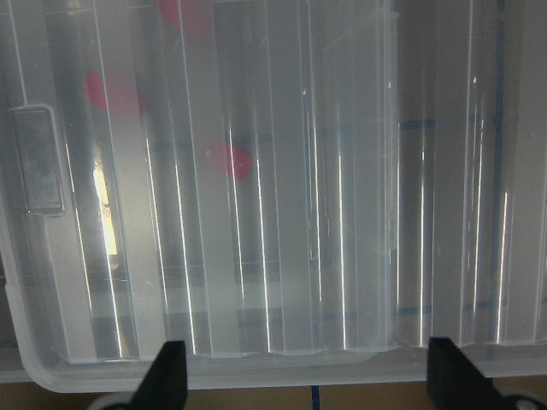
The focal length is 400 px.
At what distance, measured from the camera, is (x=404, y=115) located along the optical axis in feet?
1.545

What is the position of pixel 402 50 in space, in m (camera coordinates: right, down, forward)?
(0.144, -0.176, 0.457)

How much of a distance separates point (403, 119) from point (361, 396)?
0.366 m

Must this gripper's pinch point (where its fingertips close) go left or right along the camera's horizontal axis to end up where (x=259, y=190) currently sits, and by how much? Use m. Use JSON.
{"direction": "left", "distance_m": 0.026}

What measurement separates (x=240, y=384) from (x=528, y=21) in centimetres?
49.7

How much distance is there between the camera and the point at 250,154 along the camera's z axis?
31.1cm

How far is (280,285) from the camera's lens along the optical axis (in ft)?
1.084

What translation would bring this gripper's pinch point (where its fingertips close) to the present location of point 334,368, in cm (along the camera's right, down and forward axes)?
(3.5, 7.7, 16.7)

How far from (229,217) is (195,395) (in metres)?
0.329

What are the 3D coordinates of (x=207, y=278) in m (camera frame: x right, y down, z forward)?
(-0.060, 0.063, 0.329)

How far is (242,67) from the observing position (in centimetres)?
29.9

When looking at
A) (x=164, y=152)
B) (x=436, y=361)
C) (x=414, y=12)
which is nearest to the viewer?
(x=436, y=361)

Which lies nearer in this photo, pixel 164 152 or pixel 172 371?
pixel 172 371

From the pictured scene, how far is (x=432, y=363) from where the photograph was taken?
0.142 meters

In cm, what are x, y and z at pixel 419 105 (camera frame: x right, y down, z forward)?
(16.7, -11.5, 46.9)

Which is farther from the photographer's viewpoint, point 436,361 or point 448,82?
point 448,82

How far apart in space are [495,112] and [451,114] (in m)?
0.053

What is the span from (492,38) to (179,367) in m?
0.492

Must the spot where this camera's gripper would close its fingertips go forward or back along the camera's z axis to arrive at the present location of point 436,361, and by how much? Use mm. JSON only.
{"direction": "back", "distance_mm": 22}

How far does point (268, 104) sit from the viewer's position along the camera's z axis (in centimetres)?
30.3

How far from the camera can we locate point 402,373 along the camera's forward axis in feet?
1.055

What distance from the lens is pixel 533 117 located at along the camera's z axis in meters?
0.473

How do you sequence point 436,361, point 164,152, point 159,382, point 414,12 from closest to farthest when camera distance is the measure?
point 159,382
point 436,361
point 164,152
point 414,12

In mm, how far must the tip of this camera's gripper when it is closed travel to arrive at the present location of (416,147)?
377

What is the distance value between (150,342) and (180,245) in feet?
0.298

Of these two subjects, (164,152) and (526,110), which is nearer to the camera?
(164,152)

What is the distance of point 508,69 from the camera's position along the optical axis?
0.462 m
